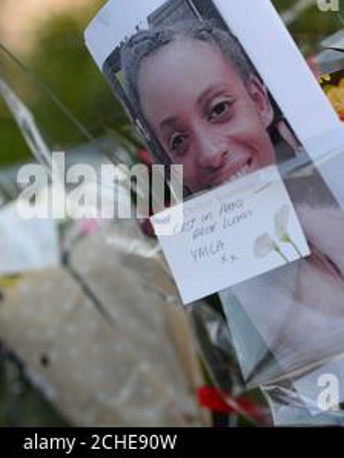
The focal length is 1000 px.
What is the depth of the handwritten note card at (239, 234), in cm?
82.5
